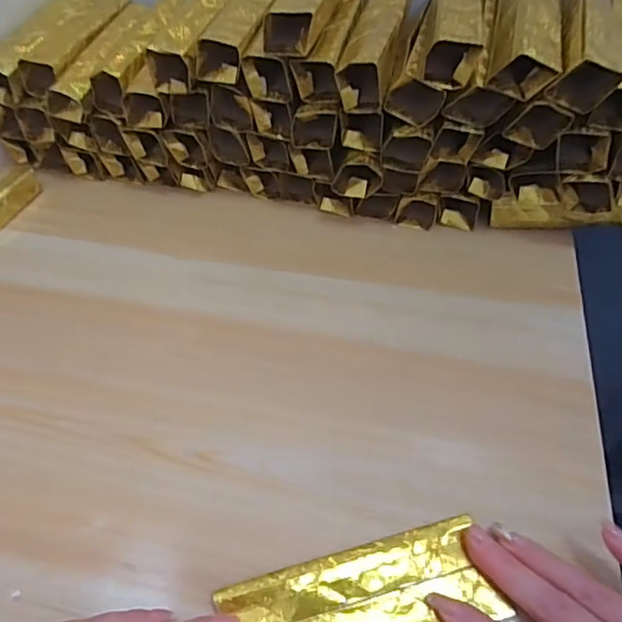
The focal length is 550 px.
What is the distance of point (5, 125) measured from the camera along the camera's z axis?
1.409ft

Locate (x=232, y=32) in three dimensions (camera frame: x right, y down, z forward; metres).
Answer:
(-0.050, -0.176, 0.350)

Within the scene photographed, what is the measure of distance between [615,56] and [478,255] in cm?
13.8

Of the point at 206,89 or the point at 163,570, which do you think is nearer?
the point at 163,570

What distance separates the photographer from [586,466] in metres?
0.304

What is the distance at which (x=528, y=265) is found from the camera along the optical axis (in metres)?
0.382

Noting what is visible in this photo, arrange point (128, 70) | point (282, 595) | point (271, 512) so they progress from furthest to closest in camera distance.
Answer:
point (128, 70)
point (271, 512)
point (282, 595)

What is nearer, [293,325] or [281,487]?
[281,487]

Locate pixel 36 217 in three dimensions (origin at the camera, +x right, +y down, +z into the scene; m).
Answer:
(-0.218, -0.074, 0.427)

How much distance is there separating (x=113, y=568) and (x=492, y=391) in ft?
0.750

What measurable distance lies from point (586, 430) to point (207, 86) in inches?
12.58

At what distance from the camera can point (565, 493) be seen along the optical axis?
0.294 metres

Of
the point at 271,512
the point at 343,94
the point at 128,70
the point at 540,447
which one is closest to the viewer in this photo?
the point at 271,512

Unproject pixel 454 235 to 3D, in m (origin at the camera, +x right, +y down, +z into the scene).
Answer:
(0.105, -0.055, 0.410)

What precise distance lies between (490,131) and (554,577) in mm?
256

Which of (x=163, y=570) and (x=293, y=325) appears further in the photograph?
(x=293, y=325)

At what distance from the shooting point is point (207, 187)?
439 mm

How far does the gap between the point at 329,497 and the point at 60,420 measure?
15.9cm

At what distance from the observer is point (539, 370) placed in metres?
0.340

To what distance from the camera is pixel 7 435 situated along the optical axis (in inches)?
11.81

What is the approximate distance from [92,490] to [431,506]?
0.178m

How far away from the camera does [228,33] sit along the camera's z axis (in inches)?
13.70

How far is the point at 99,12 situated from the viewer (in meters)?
0.440
